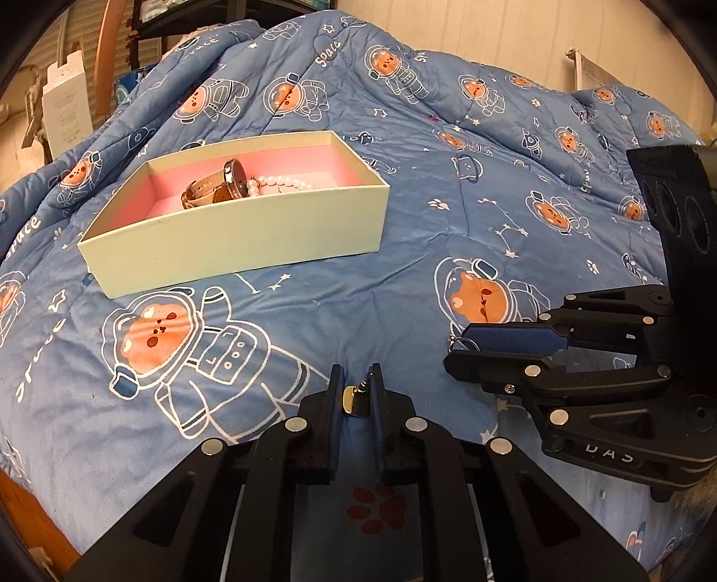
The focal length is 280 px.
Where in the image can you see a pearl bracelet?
(277, 181)

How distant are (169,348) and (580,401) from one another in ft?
0.610

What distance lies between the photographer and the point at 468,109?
1.338 ft

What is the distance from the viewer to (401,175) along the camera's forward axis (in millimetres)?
284

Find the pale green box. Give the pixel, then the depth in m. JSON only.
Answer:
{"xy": [233, 241], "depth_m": 0.144}

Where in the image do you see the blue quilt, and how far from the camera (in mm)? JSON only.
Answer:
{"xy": [314, 314], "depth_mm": 143}

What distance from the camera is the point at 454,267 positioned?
18.9 cm

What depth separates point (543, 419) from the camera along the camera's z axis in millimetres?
76

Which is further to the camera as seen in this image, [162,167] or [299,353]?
[162,167]

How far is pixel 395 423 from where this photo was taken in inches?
3.30

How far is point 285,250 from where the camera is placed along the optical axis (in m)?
0.161

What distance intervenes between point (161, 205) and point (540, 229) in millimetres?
411

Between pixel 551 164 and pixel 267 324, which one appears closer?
pixel 267 324

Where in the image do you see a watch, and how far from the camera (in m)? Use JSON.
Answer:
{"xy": [224, 186], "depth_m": 0.192}

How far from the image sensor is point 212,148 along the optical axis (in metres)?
0.213

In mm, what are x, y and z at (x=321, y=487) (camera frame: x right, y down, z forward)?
(-13, 69, 84)

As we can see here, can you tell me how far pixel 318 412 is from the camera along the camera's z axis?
88 mm

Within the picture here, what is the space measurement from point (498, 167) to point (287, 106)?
0.326m

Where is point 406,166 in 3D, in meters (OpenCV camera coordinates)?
(0.059, -0.165, 0.304)

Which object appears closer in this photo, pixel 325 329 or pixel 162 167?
pixel 325 329

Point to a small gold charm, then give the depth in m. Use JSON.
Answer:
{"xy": [353, 400], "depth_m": 0.110}

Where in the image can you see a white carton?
[67,102]

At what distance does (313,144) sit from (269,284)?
17.9 cm
